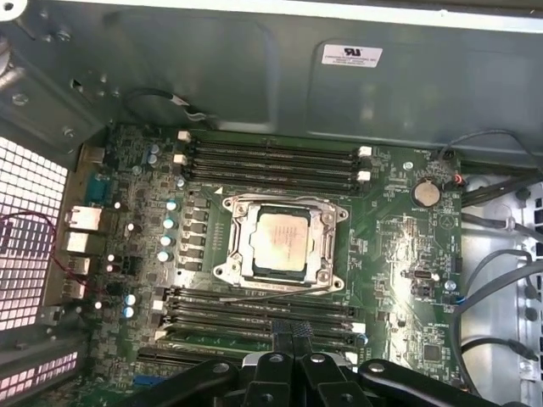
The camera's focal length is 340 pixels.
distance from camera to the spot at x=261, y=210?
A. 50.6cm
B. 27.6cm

B.

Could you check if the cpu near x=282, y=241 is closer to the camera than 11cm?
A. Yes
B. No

B.

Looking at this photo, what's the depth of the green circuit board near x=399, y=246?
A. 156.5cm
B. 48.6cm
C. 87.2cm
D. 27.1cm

D.

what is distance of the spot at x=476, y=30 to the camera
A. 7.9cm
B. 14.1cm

B.

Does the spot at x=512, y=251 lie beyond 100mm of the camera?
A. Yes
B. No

A.

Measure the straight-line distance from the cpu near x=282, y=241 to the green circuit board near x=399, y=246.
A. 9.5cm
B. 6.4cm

A.

